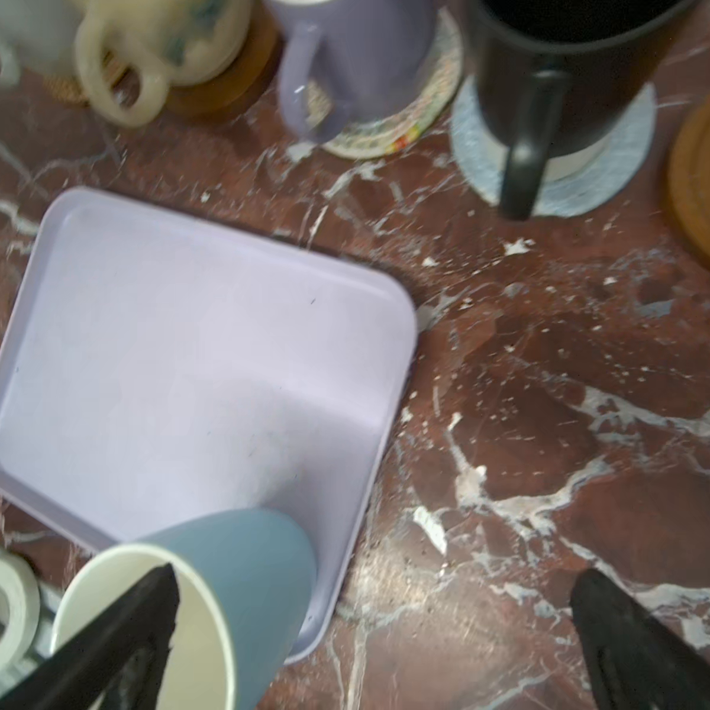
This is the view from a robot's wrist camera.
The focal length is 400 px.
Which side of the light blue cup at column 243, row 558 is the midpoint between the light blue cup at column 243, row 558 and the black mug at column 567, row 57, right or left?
right

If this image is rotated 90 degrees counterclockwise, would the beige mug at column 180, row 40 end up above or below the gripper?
below

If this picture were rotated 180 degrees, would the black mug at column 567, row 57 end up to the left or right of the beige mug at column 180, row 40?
left

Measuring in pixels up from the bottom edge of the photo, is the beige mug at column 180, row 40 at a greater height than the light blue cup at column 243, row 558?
yes

